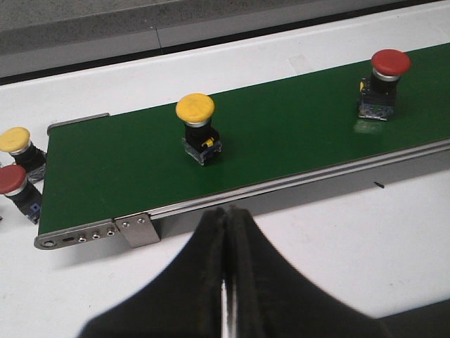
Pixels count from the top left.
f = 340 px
How wide does the yellow button at (194,108) measure (inches)? Answer: 1.5
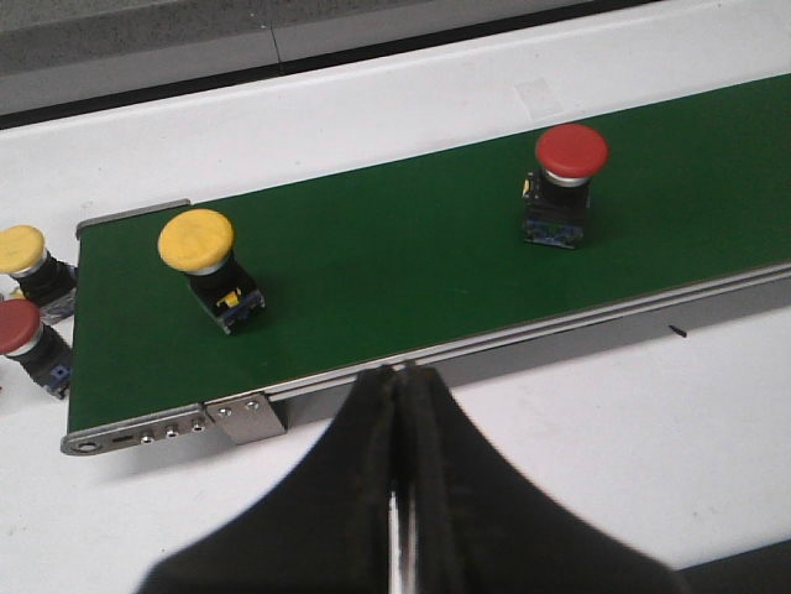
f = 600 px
How wide does the red button at (572,151) measure (inches)? Answer: 1.6
